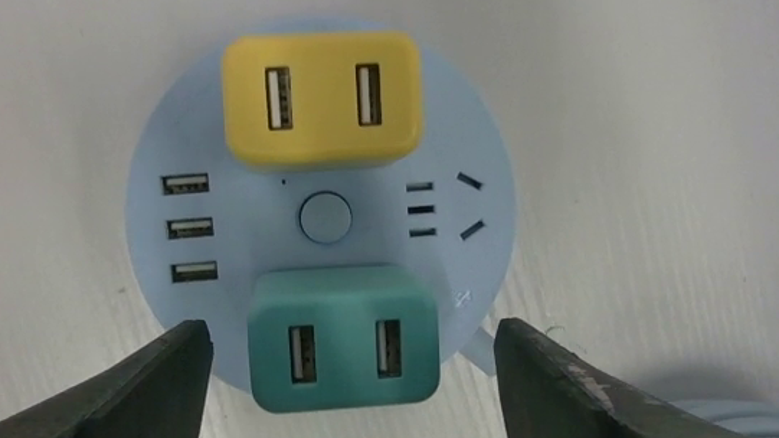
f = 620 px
object width the yellow plug at column 321, row 90: 2.7 cm
camera-nearest of the round blue socket at column 216, row 222 and the yellow plug at column 321, row 90: the yellow plug
the yellow plug at column 321, row 90 longest visible dimension: 3.9 cm
